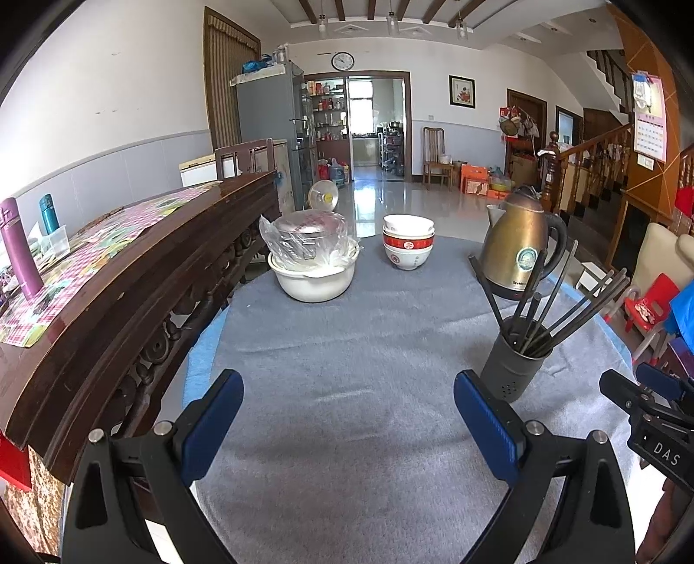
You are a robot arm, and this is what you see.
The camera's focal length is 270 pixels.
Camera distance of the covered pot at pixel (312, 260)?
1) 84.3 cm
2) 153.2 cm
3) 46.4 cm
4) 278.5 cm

3)

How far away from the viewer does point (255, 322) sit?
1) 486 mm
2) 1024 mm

1)

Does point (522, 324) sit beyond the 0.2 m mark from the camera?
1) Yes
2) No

1)

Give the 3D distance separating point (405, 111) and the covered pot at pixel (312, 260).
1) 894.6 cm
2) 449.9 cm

2)

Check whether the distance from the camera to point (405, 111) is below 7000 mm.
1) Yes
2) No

1)

